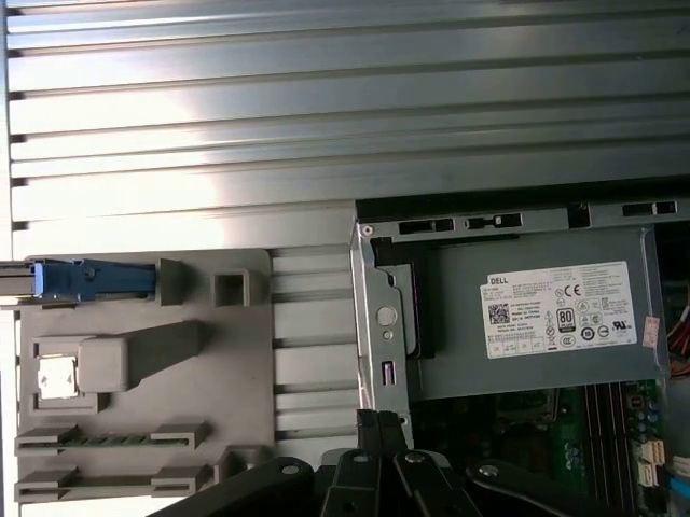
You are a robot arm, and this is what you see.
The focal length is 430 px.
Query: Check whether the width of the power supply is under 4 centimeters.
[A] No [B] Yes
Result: [A]
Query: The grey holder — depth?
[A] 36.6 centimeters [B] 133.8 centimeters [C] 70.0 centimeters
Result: [A]
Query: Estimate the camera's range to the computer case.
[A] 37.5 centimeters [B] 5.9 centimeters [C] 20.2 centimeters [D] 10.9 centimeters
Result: [C]
